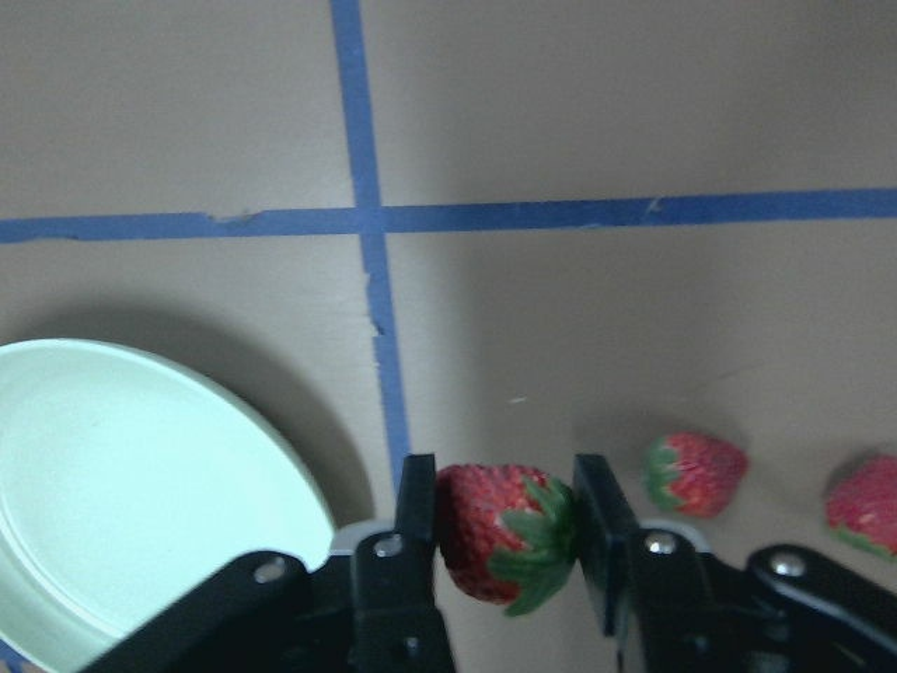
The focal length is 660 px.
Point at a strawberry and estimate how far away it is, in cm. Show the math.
Position in the image: (695, 470)
Edge pixels: (648, 464), (737, 483)
Size in pixels = sqrt((737 - 648)**2 + (483 - 464)**2) = 91 px
Real size ~ 3.3 cm
Distance = focal length * real size / size in pixels = 660 * 3.3 / 91 = 23.9 cm
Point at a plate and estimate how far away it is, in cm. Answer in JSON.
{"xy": [145, 477], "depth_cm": 28.9}
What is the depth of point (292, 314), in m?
0.255
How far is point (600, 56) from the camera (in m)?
0.206
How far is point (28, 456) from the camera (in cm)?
29.2
